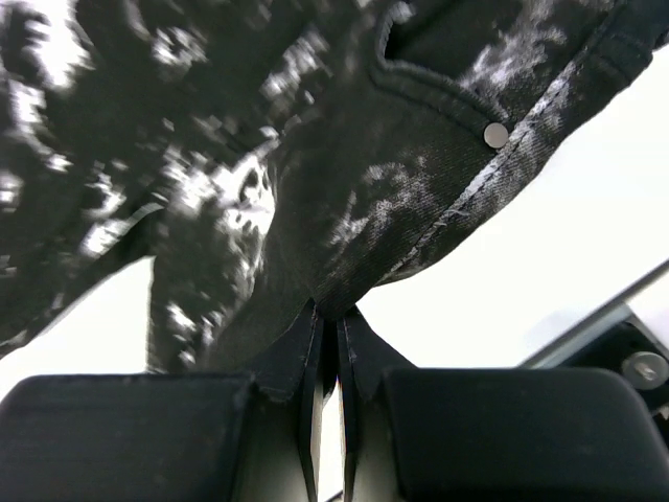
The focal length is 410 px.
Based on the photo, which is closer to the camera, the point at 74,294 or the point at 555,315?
the point at 555,315

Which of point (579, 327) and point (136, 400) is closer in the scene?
point (136, 400)

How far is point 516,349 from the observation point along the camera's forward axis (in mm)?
312

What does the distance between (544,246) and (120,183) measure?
1.056 feet

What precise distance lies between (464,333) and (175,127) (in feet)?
0.867

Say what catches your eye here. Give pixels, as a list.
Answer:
- small metal rivet (497, 134)

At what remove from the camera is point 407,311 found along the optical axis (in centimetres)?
32.1

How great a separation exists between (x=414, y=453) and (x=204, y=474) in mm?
18

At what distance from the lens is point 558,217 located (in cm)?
28.4

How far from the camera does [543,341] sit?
307 millimetres

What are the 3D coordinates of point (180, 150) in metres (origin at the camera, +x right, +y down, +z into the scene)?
(-0.111, -0.073, 0.303)

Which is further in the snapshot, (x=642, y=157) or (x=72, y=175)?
(x=72, y=175)

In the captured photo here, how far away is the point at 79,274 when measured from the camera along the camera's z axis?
36.0 centimetres

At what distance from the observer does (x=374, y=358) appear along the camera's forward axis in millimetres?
88

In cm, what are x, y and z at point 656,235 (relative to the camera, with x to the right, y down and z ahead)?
(22.1, -0.9, 27.5)

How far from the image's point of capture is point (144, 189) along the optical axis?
32.3cm

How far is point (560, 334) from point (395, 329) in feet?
0.400

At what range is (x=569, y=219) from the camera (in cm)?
28.3
